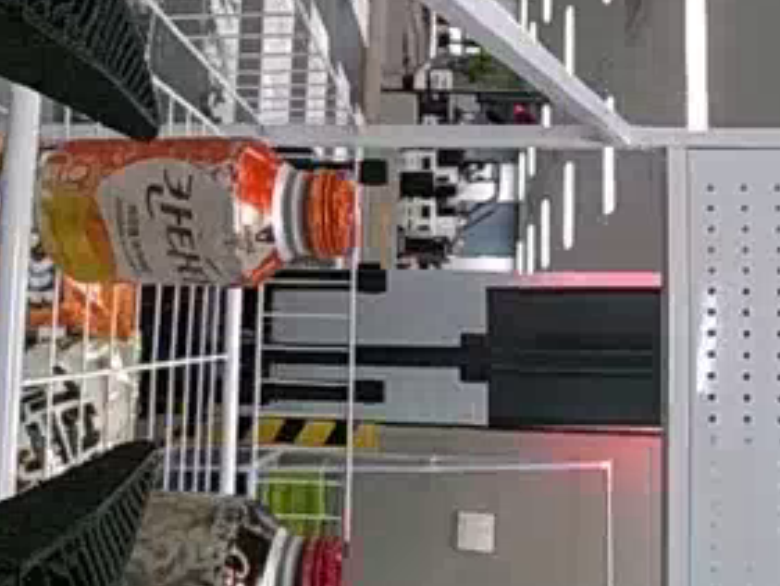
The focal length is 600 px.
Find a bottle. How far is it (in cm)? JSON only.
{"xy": [170, 212], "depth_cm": 24.8}
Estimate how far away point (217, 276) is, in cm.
25.9
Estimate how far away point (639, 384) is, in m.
1.42
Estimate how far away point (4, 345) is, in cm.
22.3
